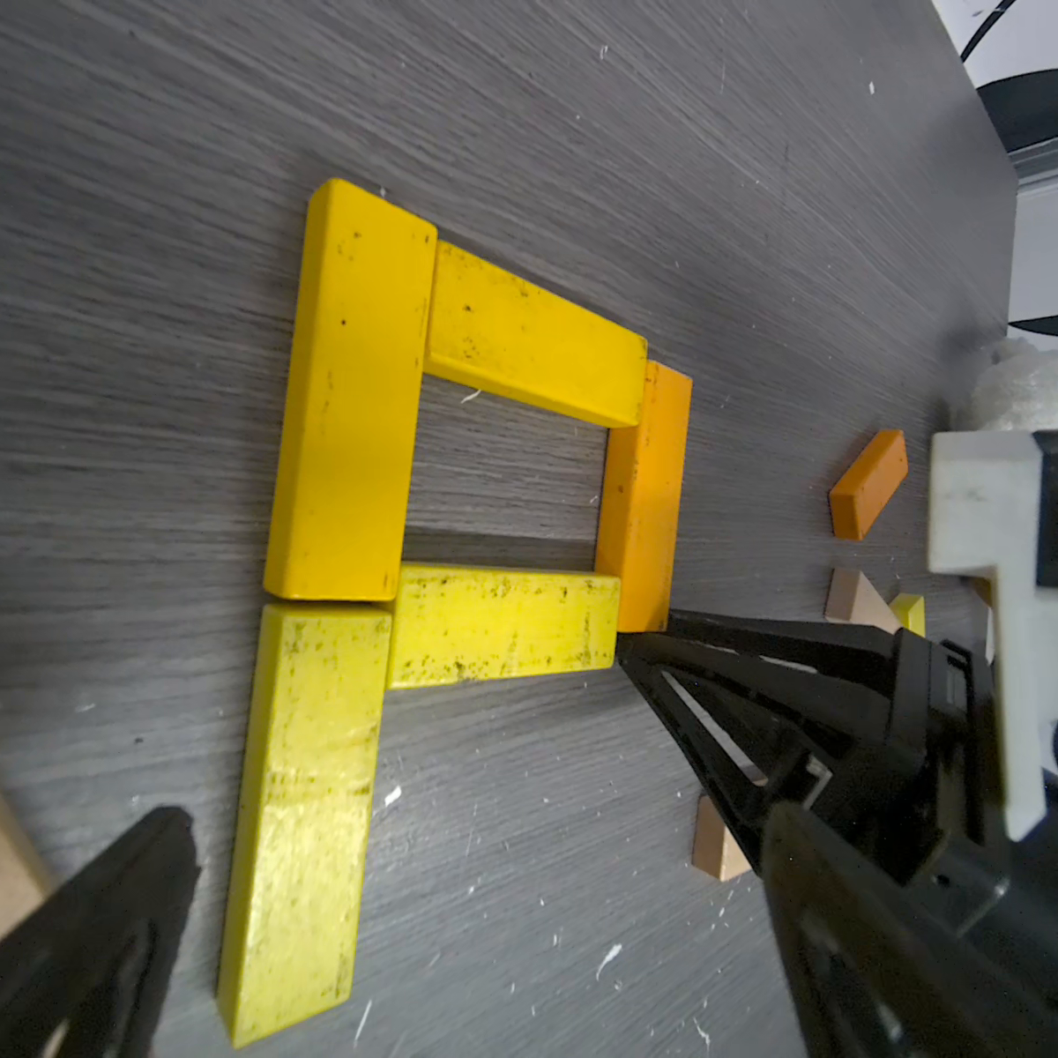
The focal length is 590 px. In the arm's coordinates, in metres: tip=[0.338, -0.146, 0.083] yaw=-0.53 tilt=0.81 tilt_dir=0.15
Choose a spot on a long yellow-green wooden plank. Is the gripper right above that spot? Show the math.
Long yellow-green wooden plank: at (309, 762)
Spot straight below the gripper: (318, 743)
Gap right in the picture ≈ -0.002 m
Gap up in the picture ≈ -0.005 m
Picture right, in the arm's axes = (cos(yaw), sin(yaw)) = (cos(-0.53), sin(-0.53)) = (0.863, -0.506)
Picture up, in the arm's axes = (-sin(yaw), cos(yaw)) = (0.506, 0.863)
Move = gap right * picture right + gap up * picture up = -0.002 * (0.863, -0.506) + (-0.005) * (0.506, 0.863) = (-0.004, -0.003) m
Target = tip + move = (0.338, -0.146) + (-0.004, -0.003) = (0.334, -0.149) m
Distance to move = sqrt((-0.004)^2 + (-0.003)^2) = 0.005 m
Lined up (within 0.02 m)? 0.005 < 0.02, so yes
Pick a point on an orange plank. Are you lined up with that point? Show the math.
Orange plank: at (644, 450)
Spot straight below the gripper: (318, 743)
Gap right in the picture ≈ 0.121 m
Gap up in the picture ≈ 0.070 m
Picture right, in the arm's axes = (cos(yaw), sin(yaw)) = (cos(-0.53), sin(-0.53)) = (0.863, -0.506)
Picture up, in the arm's axes = (-sin(yaw), cos(yaw)) = (0.506, 0.863)
Move = gap right * picture right + gap up * picture up = 0.121 * (0.863, -0.506) + 0.070 * (0.506, 0.863) = (0.140, -0.001) m
Target = tip + move = (0.338, -0.146) + (0.140, -0.001) = (0.478, -0.147) m
Distance to move = sqrt(0.140^2 + (-0.001)^2) = 0.140 m
Lined up (within 0.02 m)? 0.140 >= 0.02, so no
